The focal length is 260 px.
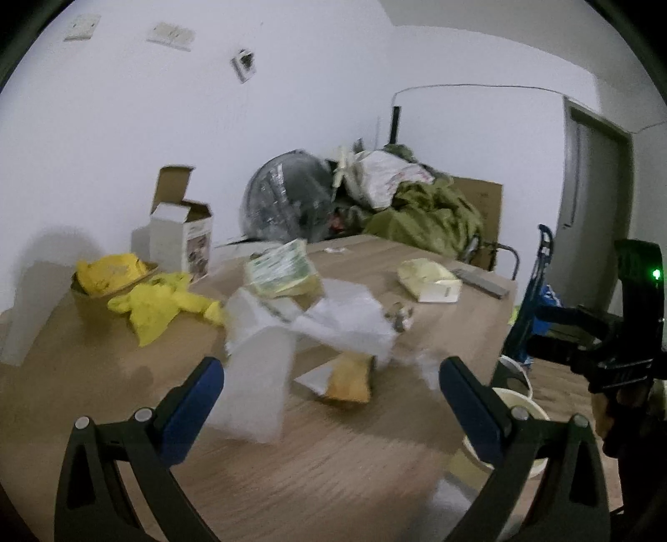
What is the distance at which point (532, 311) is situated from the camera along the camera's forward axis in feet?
3.446

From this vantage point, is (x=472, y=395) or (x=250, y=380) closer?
(x=472, y=395)

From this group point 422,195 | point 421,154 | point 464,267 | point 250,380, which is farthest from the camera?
point 421,154

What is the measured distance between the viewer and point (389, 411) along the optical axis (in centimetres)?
22.6

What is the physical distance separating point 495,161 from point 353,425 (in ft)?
7.221

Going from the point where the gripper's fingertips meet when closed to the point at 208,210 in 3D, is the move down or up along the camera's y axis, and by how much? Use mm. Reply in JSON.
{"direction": "up", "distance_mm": 174}

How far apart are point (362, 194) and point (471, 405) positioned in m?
1.061

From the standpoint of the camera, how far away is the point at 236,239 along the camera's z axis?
902mm

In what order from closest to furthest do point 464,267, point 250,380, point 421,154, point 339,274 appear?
point 250,380 < point 339,274 < point 464,267 < point 421,154

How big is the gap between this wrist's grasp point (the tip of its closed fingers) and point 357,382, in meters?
0.105

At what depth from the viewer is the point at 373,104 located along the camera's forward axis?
1.576 metres

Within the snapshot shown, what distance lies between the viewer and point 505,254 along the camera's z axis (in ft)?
5.711

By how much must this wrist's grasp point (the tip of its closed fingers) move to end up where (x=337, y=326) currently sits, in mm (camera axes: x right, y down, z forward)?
(9, 18, 175)

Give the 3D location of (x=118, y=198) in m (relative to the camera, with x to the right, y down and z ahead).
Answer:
(-0.540, -0.217, 0.459)

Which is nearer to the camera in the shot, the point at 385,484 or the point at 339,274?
the point at 385,484

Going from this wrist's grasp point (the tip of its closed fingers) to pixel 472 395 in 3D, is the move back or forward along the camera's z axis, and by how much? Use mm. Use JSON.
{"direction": "back", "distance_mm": 56}

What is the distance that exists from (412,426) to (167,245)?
453 millimetres

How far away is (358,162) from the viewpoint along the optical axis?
104.3 centimetres

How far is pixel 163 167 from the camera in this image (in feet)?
1.105

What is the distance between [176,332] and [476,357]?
417 mm

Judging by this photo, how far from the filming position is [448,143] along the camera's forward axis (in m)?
1.744

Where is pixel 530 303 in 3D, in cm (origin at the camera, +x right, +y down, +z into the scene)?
(109.5, 11.0, 107.5)

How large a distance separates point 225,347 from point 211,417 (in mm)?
111

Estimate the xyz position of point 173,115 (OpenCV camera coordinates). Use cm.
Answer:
(-44.1, -47.3, 50.4)

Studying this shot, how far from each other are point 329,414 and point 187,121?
2.625 feet

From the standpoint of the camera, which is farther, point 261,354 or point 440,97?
point 440,97

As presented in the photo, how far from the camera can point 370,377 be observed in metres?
0.225
